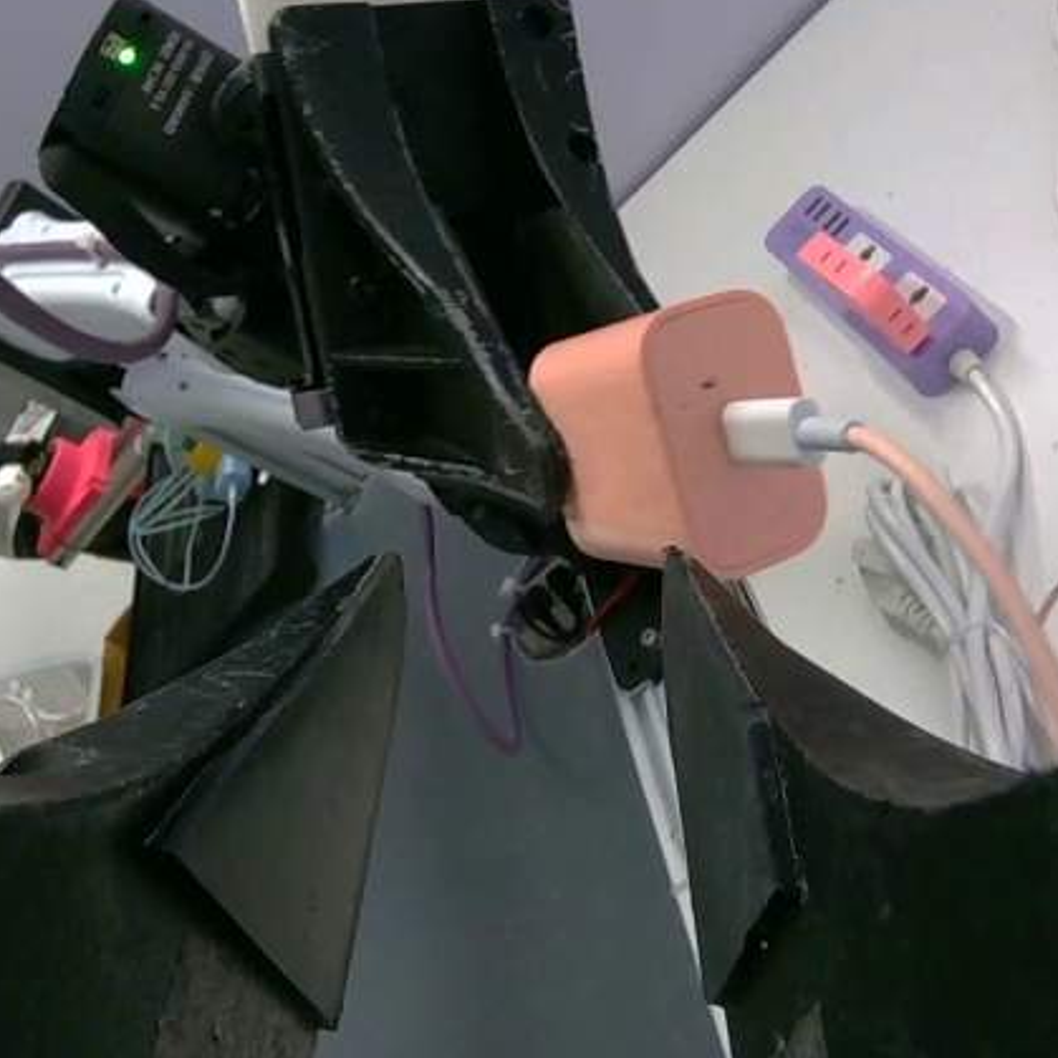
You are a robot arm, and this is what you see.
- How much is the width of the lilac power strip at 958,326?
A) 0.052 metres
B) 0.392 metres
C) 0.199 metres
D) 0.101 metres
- A
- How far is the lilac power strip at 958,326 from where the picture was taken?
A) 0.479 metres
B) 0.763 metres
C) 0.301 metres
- A
